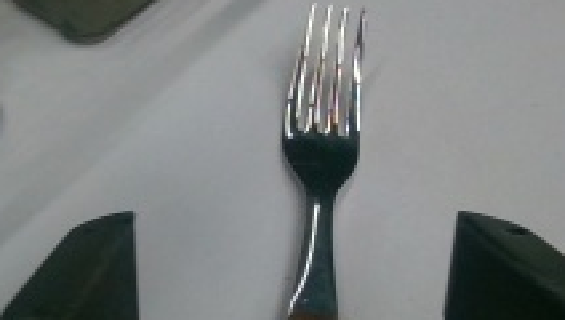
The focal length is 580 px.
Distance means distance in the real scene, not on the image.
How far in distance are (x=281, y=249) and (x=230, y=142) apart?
4.0 centimetres

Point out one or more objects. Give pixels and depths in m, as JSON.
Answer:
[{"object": "fork", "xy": [315, 297], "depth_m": 0.146}]

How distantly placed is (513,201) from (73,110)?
13.9 cm

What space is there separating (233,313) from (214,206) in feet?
0.108

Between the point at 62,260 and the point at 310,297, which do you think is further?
the point at 310,297

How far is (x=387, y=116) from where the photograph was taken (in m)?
0.197

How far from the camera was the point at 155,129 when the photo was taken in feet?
0.590

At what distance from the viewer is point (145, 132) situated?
178 mm

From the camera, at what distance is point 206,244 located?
157 millimetres

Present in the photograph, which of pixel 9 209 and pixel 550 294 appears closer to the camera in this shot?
pixel 550 294

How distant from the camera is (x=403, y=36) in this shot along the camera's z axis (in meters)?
0.224

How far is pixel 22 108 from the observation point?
0.177 m

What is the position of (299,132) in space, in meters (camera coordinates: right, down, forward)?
(0.005, -0.008, 0.186)

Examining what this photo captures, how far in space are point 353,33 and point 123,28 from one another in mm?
83

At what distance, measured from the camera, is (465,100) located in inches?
8.15

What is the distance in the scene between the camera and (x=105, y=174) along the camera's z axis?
0.167 m

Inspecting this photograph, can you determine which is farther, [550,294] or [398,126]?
[398,126]

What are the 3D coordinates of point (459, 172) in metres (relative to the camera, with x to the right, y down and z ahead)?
(0.055, 0.004, 0.187)
